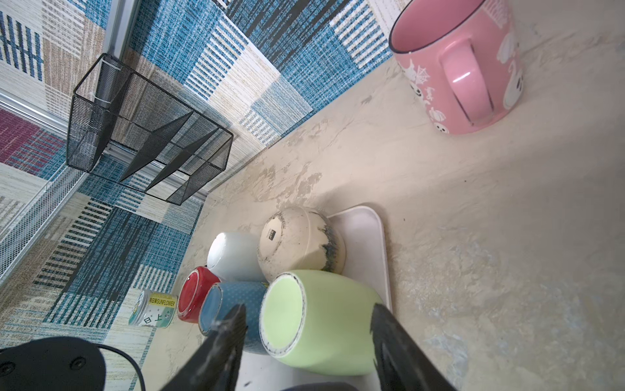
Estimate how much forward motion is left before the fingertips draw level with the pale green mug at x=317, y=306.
5.2 cm.
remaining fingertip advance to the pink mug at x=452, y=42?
13.4 cm.
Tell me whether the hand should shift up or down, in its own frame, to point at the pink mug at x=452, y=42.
Up.
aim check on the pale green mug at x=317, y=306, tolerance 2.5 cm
No.
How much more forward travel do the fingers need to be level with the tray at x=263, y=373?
10.3 cm.
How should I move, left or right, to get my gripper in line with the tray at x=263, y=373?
Left.
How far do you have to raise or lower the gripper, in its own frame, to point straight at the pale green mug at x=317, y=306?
Down 5.9 cm.
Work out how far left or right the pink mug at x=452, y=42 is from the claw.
Right 10.7 cm.
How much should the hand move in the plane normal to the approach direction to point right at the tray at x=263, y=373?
Left 6.3 cm, down 25.2 cm.
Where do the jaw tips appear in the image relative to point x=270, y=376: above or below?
Above.
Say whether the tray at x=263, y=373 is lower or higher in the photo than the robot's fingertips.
Lower.
